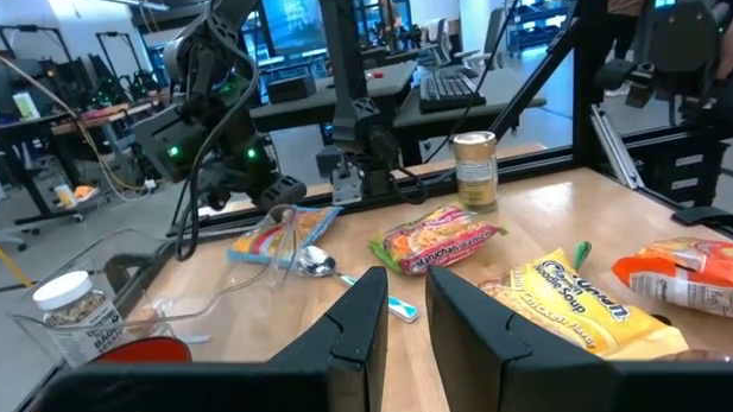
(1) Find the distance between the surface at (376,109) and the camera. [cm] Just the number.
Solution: 61.4
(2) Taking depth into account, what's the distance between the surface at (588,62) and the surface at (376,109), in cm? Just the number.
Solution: 33.1
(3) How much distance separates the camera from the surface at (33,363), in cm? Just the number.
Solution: 178.3
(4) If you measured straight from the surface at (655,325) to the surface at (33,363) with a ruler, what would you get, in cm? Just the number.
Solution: 242.1
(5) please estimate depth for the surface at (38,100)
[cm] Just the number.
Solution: 339.0
